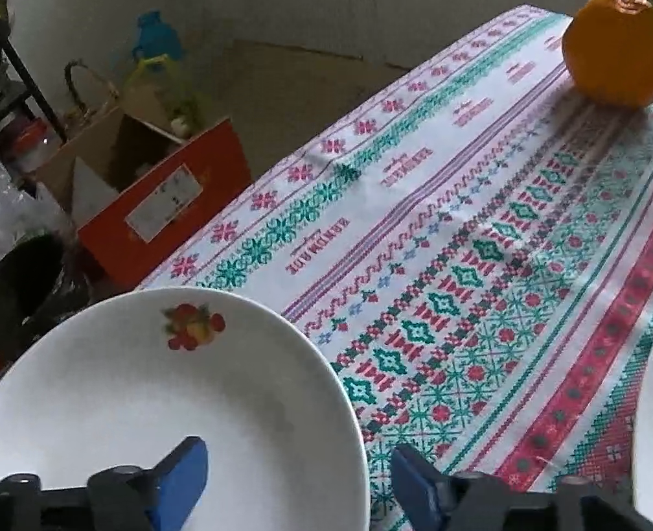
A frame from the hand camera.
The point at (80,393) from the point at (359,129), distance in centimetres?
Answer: 22.0cm or so.
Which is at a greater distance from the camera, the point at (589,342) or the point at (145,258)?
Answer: The point at (145,258) is the more distant one.
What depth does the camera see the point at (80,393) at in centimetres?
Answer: About 17.5cm from the camera.
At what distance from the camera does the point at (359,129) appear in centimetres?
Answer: Looks like 29.7cm.
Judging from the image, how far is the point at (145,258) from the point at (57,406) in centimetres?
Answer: I get 62.4cm.
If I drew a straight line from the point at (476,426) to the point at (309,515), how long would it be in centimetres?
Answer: Looks like 7.2cm.
